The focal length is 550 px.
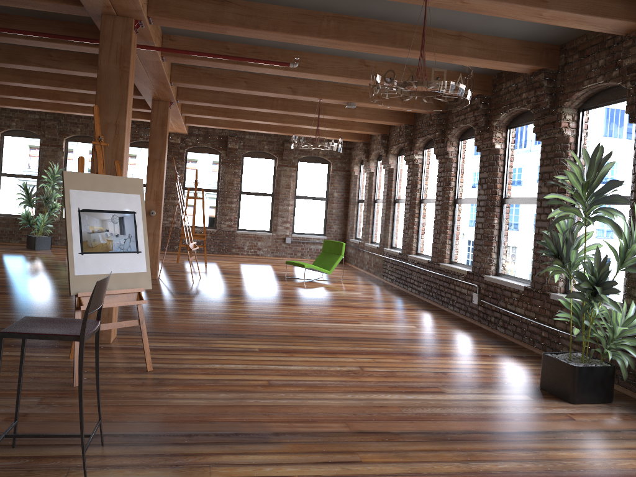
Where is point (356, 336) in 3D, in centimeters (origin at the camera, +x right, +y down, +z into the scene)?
(43, 140, 626)

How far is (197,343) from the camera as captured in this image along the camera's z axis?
543 cm

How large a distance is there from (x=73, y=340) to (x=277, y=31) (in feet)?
12.3

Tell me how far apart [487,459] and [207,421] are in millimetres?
1740

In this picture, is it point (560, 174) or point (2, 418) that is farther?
point (560, 174)

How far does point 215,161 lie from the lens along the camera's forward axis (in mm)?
14599

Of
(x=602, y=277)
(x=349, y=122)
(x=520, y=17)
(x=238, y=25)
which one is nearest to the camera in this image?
(x=602, y=277)

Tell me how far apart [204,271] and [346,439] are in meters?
8.00

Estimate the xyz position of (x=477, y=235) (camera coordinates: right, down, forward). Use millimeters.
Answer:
(2220, 307, 7667)

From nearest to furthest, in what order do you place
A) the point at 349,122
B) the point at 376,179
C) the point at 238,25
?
the point at 238,25
the point at 349,122
the point at 376,179

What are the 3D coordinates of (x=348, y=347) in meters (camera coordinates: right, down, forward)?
(0.32, 1.40, 5.72)

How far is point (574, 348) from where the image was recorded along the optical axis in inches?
217

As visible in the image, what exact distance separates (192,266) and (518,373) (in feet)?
26.5

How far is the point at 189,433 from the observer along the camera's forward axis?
333 centimetres

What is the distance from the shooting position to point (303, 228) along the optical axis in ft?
49.4

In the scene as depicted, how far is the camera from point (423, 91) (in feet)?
14.8

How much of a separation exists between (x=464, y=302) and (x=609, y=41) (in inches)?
158

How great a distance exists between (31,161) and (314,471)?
43.3 feet

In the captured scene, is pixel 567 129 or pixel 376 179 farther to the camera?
pixel 376 179

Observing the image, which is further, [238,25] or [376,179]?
[376,179]

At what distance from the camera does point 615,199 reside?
424 cm

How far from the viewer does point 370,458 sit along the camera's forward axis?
3.17 metres

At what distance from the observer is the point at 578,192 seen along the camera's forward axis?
4.32 meters
